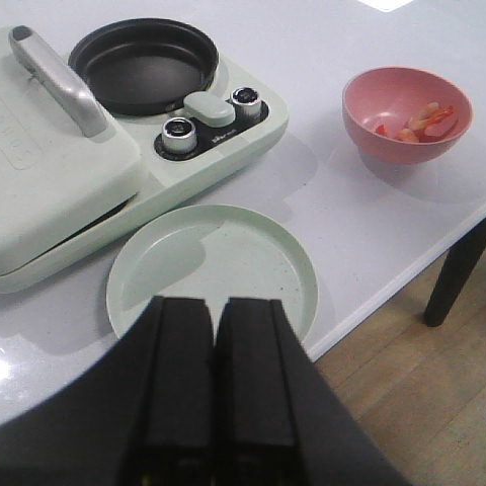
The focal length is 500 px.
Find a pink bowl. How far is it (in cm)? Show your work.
Location: (384, 95)
Edge pixels: (343, 115), (472, 115)
Apparent size = 472 - 343 = 129 px
Real size ~ 13.7 cm
Distance from the camera = focal length * real size / apparent size = 500 * 13.7 / 129 = 53.1 cm
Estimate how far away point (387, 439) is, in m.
1.119
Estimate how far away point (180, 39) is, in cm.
60.6
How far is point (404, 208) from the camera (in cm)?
52.0
